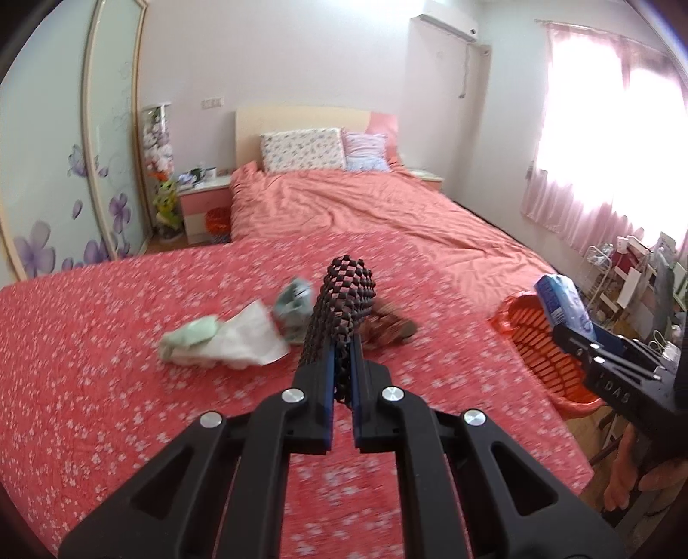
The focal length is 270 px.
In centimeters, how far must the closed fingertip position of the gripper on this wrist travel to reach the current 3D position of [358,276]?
3.9

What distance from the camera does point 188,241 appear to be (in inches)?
73.86

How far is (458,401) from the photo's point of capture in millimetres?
246

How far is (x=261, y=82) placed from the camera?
5.313ft

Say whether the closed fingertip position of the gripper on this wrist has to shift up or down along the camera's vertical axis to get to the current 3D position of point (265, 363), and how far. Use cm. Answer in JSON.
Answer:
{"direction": "down", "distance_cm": 4.6}

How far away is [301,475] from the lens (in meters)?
0.178

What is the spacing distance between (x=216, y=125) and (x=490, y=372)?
91.12 inches

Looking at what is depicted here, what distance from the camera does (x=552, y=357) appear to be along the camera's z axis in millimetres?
428

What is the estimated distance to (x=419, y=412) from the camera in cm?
6.8

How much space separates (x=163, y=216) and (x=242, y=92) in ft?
3.951

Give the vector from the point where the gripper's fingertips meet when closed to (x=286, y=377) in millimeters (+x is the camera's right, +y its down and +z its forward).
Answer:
(-58, 65, 128)

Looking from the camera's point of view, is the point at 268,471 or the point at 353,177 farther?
the point at 353,177

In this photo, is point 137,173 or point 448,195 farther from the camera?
point 448,195

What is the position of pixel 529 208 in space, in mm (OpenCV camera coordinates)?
(1885, -734, 2086)

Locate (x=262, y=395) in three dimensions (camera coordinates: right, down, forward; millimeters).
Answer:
(-79, 113, 238)

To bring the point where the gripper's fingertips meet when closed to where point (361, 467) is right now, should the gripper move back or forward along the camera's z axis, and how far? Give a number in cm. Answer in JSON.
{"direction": "forward", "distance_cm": 5.8}

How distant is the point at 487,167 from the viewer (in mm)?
2486

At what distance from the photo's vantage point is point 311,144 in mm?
1876

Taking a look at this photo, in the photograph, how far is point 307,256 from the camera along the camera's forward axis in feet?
1.496

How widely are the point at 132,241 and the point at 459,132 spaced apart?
3.427 metres

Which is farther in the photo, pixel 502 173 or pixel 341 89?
pixel 502 173

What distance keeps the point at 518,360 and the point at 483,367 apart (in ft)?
0.219

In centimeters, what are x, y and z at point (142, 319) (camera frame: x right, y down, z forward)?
(-28.2, 5.3, 29.3)

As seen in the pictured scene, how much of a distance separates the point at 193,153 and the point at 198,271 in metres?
1.962

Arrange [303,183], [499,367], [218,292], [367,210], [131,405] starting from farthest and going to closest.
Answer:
[303,183] > [367,210] > [218,292] > [499,367] > [131,405]

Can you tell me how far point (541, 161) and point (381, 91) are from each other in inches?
66.51

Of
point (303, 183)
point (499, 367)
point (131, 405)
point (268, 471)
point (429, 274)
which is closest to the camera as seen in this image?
point (268, 471)
